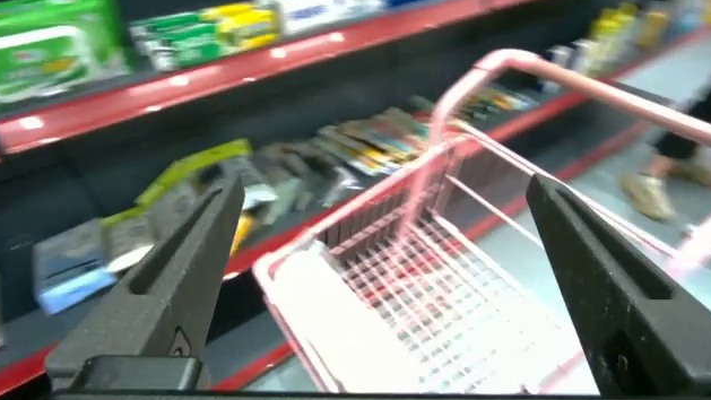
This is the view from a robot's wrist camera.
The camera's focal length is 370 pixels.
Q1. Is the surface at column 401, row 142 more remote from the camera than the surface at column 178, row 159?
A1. yes

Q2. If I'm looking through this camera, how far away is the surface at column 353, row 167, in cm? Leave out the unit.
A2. 98.9

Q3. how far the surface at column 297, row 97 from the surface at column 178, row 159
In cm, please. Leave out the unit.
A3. 34.3

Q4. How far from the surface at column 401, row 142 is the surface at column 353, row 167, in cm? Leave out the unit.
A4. 16.6

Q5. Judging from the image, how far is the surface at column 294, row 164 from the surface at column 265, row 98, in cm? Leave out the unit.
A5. 18.1

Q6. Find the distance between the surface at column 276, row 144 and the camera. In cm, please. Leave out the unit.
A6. 102.6

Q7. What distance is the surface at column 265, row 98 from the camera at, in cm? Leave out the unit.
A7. 93.9

